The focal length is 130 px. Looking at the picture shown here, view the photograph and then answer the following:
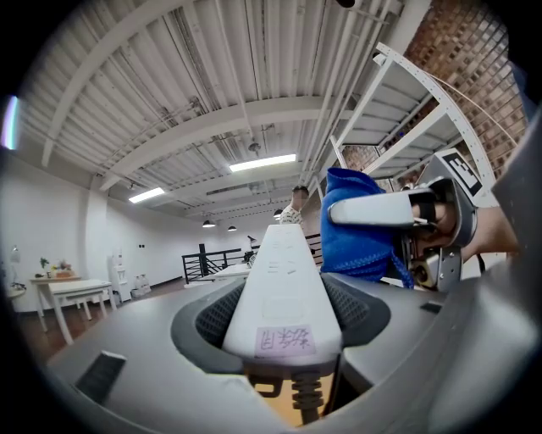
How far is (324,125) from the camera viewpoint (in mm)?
1914

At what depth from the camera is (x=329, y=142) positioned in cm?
233.6

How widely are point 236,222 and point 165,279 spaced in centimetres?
309.5

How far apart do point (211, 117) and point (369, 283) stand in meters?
2.168

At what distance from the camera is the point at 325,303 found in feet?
0.221

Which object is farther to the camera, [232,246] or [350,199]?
[232,246]

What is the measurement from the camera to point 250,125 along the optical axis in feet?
4.997

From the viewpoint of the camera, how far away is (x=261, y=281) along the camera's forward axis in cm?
9.4

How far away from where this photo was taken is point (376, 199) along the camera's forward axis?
0.089m

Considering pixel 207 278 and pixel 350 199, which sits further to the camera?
pixel 207 278

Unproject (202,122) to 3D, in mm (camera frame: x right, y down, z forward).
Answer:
(-1041, -1269, 1403)

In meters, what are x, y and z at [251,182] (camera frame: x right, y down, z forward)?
(-0.740, -0.864, 3.450)

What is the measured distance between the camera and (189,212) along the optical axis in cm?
428.3

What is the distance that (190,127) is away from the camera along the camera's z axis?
55.06 inches

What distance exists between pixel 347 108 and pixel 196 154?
110.19 inches

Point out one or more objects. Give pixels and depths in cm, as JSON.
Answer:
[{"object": "power strip", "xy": [284, 288], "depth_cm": 8.5}]

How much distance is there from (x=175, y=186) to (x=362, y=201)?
4166 mm

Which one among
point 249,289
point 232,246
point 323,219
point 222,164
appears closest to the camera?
point 249,289
